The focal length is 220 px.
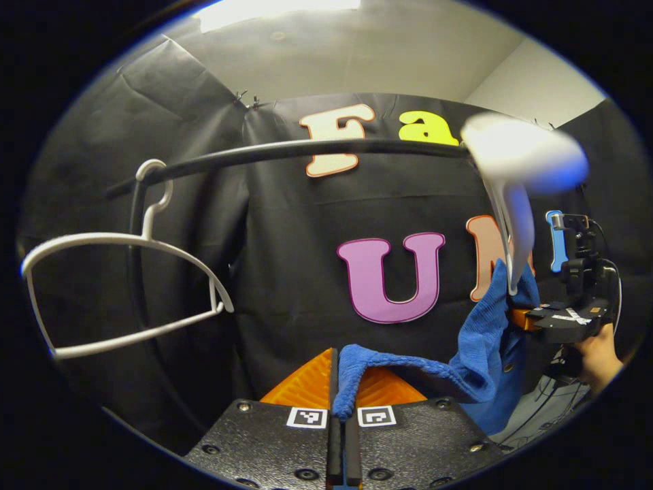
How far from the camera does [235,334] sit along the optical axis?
20.89 inches

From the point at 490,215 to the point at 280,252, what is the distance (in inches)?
26.68

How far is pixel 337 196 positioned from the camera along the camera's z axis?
617mm

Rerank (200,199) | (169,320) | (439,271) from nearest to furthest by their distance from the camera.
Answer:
(169,320) → (200,199) → (439,271)

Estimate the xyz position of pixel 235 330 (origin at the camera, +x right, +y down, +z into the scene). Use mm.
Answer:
(-263, 271, 534)

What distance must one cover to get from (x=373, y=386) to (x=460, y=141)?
87.1cm

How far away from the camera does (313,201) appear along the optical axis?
62.1 cm

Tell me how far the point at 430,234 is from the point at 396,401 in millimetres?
583

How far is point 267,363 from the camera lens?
543mm

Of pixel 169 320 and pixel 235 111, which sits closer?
pixel 169 320

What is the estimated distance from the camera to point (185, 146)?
1.349 feet

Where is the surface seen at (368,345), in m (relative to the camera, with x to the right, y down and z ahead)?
(0.115, 0.324, 0.549)

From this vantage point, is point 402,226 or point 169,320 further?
point 402,226

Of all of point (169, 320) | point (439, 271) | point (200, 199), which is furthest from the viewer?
point (439, 271)

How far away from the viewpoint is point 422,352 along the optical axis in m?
0.532

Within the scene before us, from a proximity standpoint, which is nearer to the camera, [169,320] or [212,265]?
[169,320]

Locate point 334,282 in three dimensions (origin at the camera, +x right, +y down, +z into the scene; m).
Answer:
(0.021, 0.115, 0.585)

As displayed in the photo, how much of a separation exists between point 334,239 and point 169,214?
431mm

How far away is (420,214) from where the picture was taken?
0.590 meters

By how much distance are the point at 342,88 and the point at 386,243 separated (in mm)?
824

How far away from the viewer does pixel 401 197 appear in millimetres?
601

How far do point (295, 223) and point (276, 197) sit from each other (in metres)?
0.114

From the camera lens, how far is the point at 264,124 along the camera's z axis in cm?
66.6
